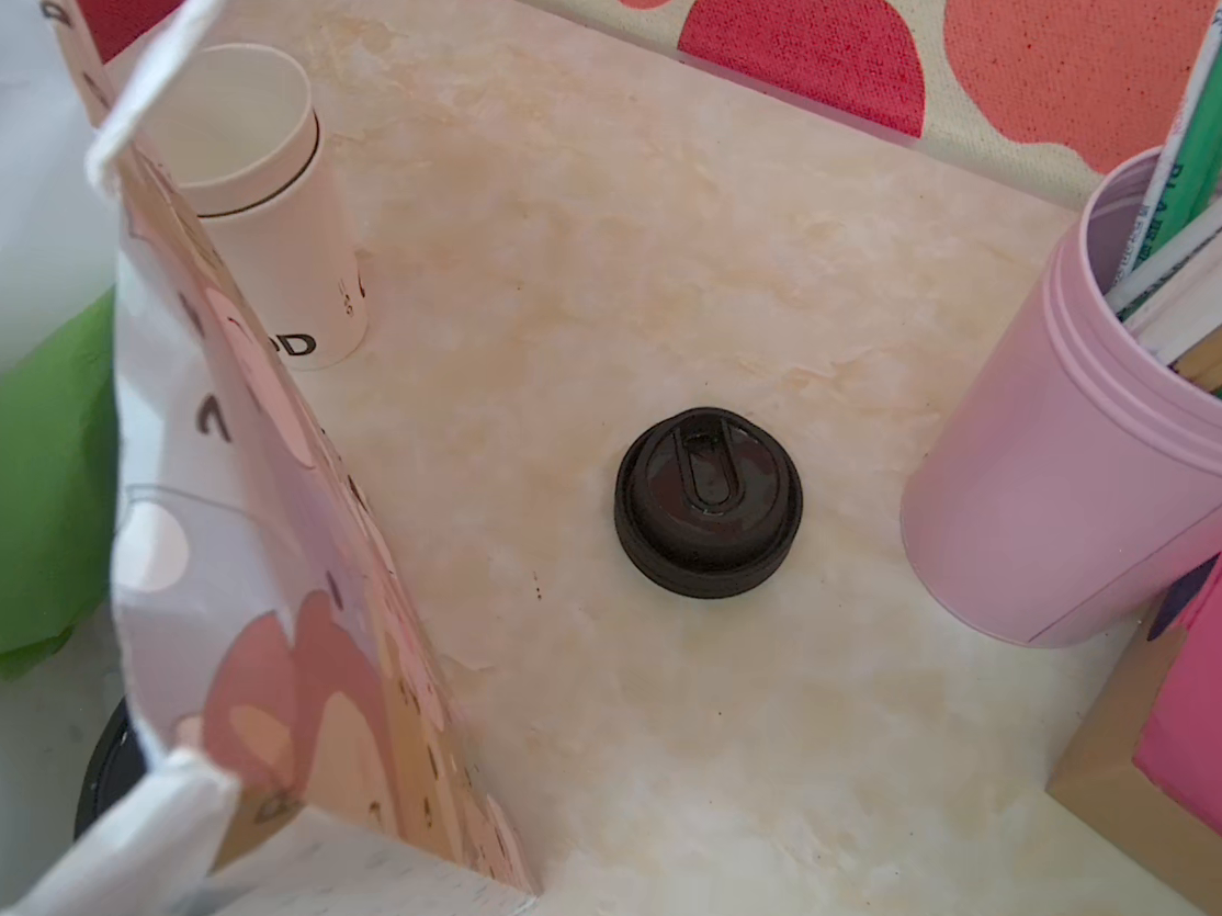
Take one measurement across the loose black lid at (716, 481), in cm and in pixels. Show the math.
Physical span ≈ 8.7 cm
Edges: (664, 587), (748, 420)
Span in pixels = sqrt((748 - 664)^2 + (587 - 420)^2) = 187 px
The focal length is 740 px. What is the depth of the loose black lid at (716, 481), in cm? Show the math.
Depth = focal length * physical span / span in pixels = 740 * 8.7 / 187 = 34.4 cm
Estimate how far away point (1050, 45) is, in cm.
40.6
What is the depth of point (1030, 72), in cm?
41.9
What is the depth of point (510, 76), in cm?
52.0
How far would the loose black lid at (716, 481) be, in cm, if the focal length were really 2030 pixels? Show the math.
Depth = focal length * physical span / span in pixels = 2030 * 8.7 / 187 = 94.4 cm
